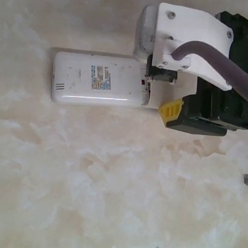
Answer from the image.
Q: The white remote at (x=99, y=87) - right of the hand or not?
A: Nope
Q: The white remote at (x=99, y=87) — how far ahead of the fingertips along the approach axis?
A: To be level with the white remote at (x=99, y=87), the gripper must still advance 0.207 metres.
